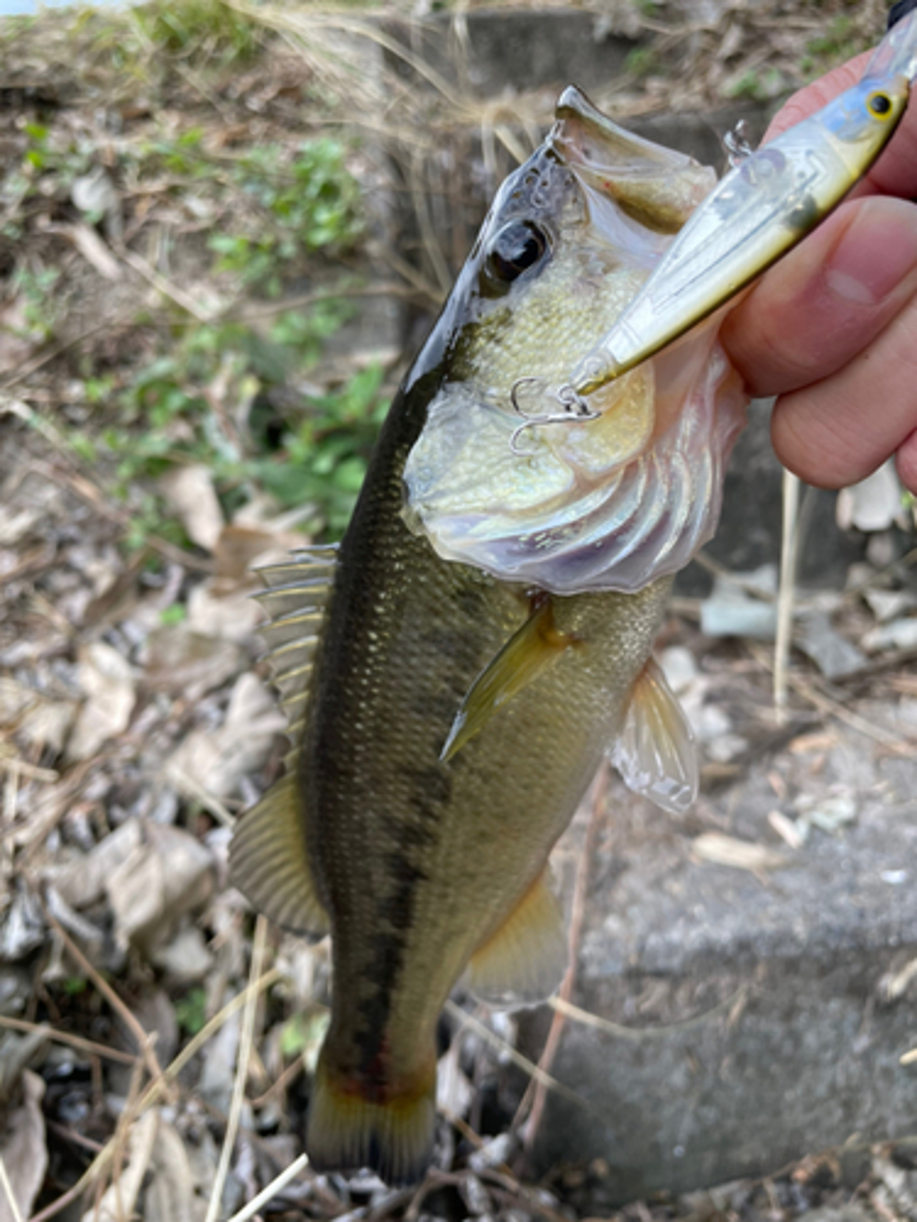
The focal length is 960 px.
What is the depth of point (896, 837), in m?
0.362
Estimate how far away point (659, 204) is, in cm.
18.5
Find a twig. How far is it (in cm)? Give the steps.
Location: (786, 592)
Opposite edges: (778, 724), (791, 472)
Size in the image = sqrt((791 - 778)**2 + (724 - 472)**2) = 252 px
Actual size ~ 11.0 cm
Distance from the camera = focal length * actual size / size in the image = 960 * 11.0 / 252 = 41.9 cm
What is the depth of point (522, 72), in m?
0.565
